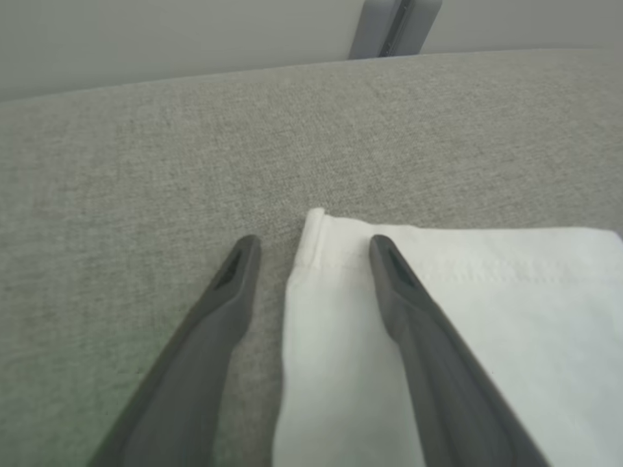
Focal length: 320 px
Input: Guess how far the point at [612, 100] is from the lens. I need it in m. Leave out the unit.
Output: 0.145
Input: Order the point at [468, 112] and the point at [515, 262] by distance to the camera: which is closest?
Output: point at [515, 262]
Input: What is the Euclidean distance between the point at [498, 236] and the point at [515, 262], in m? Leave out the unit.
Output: 0.010
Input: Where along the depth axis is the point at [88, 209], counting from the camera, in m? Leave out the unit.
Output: 0.093
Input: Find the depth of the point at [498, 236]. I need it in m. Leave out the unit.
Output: 0.100
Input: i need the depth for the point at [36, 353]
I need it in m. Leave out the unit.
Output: 0.075
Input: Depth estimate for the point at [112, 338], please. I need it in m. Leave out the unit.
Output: 0.078
